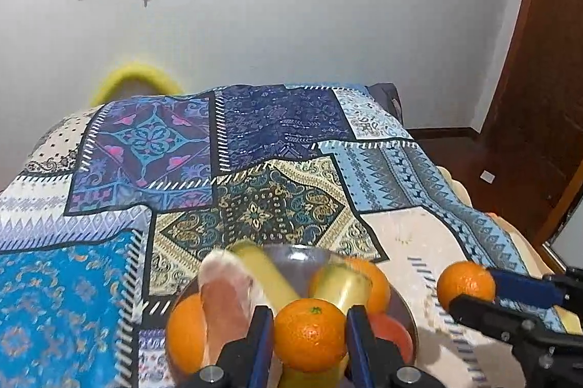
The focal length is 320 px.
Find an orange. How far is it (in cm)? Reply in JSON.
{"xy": [309, 329], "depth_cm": 11.9}
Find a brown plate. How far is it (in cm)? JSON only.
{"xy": [298, 262], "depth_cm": 29.1}
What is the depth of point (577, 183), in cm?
89.1
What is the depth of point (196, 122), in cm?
44.8
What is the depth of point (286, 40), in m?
1.116
